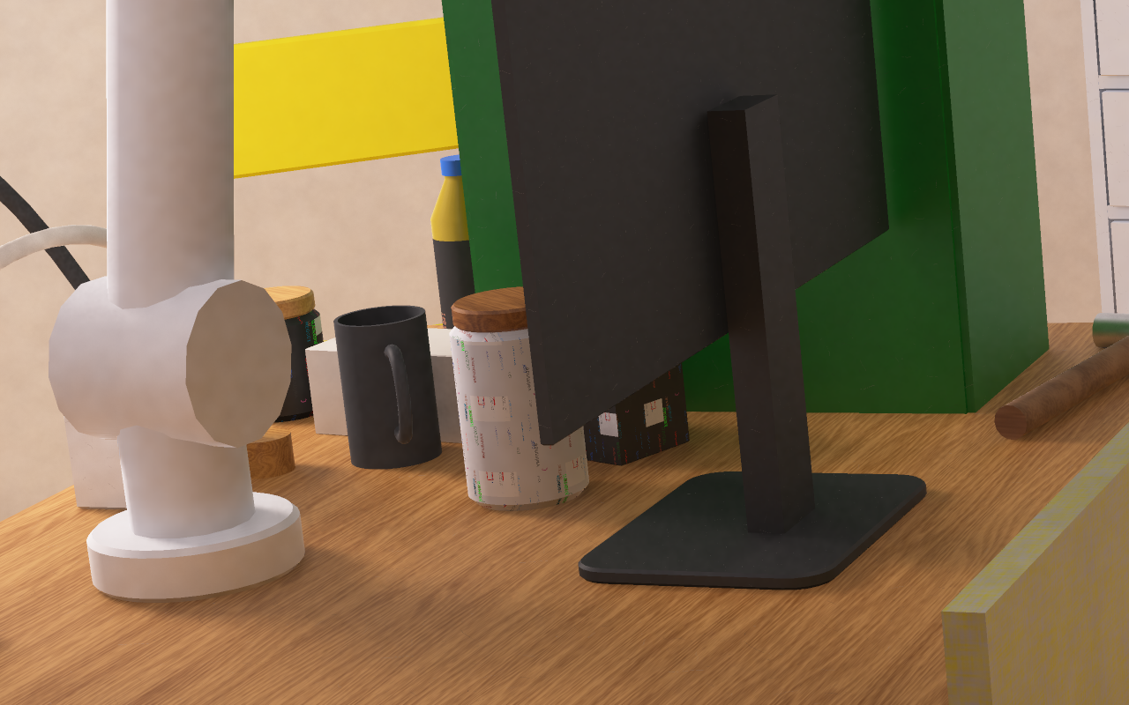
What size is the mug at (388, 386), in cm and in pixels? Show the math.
True size ≈ 12.6 cm
Edges: (378, 306), (398, 467)
Size in pixels = sqrt((398 - 378)^2 + (467 - 306)^2) = 162 px
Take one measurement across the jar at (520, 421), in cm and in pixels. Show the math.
True size ≈ 15.2 cm
Edges: (505, 289), (531, 508)
Size in pixels = sqrt((531 - 505)^2 + (508 - 289)^2) = 221 px
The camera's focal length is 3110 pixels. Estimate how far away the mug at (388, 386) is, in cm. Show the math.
Depth = focal length * true size / size in pixels = 3110 * 12.6 / 162 = 241.9 cm
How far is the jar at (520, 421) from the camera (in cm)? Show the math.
Depth = focal length * true size / size in pixels = 3110 * 15.2 / 221 = 213.9 cm
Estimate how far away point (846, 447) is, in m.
2.181
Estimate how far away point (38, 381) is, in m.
4.922
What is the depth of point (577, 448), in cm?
211.6
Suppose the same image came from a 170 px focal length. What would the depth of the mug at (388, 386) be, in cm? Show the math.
Depth = focal length * true size / size in pixels = 170 * 12.6 / 162 = 13.2 cm
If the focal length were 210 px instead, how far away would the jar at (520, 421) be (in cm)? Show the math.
Depth = focal length * true size / size in pixels = 210 * 15.2 / 221 = 14.4 cm
